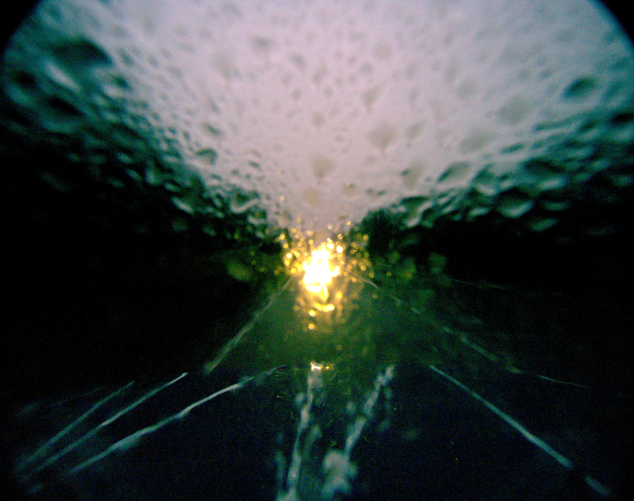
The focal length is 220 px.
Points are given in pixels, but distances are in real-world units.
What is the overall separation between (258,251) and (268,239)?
14.2 feet

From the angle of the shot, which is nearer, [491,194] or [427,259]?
[491,194]

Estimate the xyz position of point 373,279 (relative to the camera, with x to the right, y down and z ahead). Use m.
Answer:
(3.02, 1.44, 12.20)

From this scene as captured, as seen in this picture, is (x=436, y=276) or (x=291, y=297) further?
(x=436, y=276)

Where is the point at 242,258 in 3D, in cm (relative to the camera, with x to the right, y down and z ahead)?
(-605, 46, 1787)

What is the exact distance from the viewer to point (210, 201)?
27735 mm

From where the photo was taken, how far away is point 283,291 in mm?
9437

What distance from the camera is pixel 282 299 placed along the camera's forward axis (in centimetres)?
779

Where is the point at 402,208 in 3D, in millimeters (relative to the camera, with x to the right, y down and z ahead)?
(15650, -8248, 41149)

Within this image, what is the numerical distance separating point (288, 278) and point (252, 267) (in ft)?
10.2

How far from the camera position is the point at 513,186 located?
1992 cm

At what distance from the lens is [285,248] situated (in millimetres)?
45187

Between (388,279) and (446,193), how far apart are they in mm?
26401

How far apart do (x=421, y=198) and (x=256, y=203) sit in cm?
3080

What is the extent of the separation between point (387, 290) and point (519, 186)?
23.3 metres

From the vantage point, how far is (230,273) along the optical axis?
11.7 metres

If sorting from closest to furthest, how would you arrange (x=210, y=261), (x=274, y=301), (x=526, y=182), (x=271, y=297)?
(x=274, y=301)
(x=271, y=297)
(x=210, y=261)
(x=526, y=182)

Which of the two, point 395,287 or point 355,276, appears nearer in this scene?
point 395,287

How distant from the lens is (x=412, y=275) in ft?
43.7

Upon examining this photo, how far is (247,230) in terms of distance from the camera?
4420 cm

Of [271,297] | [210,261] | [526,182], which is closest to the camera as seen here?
[271,297]

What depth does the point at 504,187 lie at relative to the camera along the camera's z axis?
20521 millimetres

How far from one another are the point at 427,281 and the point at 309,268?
9.41 m
